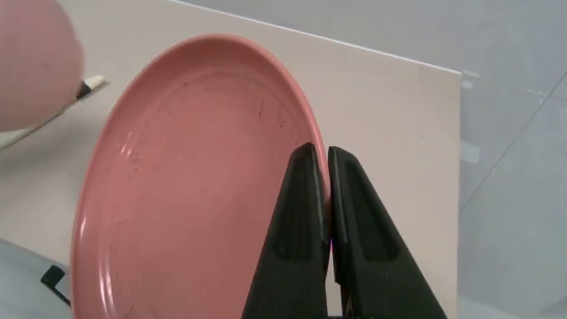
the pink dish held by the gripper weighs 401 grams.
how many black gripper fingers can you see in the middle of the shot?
there are two black gripper fingers.
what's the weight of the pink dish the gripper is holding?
401 grams
Estimate the distance from the camera to the spot seen at (184, 187). Report lengths in inches.
~7.8 inches.
depth of point (185, 10)
Report lengths in inches.
~30.9 inches.
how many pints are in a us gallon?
8 pints
Which has the lower depth value, point (503, 19) or point (131, 98)?
Point (131, 98).
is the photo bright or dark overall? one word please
bright
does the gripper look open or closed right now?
it looks closed, with its jaws pinching the rim of something.
